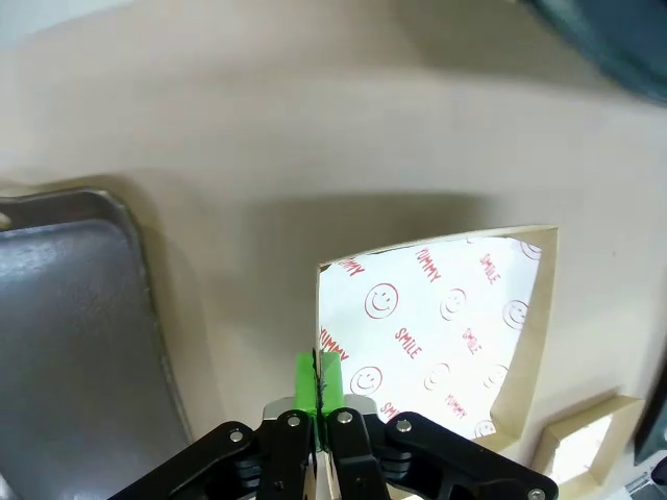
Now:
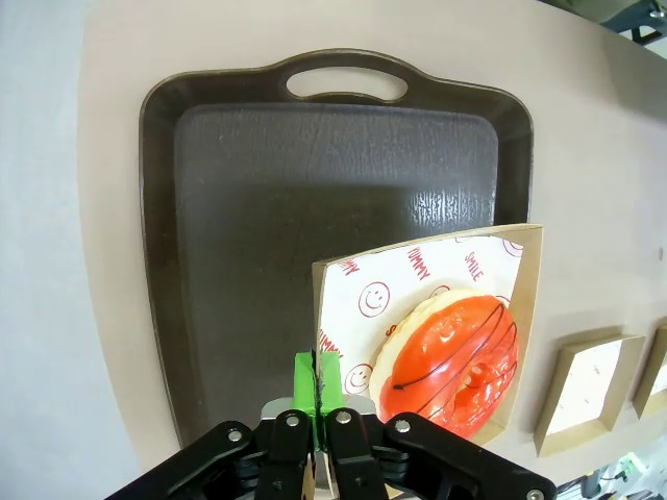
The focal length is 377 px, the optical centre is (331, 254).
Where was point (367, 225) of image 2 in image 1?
[30, 356]
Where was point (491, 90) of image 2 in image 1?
[75, 191]
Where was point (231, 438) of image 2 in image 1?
on the gripper
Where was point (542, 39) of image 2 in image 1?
[209, 52]
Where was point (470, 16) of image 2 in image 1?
[88, 68]
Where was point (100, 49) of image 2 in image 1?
out of view
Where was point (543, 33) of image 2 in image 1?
[213, 42]
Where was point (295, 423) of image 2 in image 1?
on the gripper
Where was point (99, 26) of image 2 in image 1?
out of view
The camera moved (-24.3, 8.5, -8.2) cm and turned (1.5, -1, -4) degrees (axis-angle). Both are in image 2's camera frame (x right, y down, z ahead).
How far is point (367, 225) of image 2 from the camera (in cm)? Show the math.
In image 1: (30, 356)
Lens distortion: too large to triangulate
Depth ~ 28.4 cm
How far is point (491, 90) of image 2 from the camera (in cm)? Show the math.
In image 1: (75, 191)
Lens distortion: too large to triangulate
Depth ~ 24.3 cm
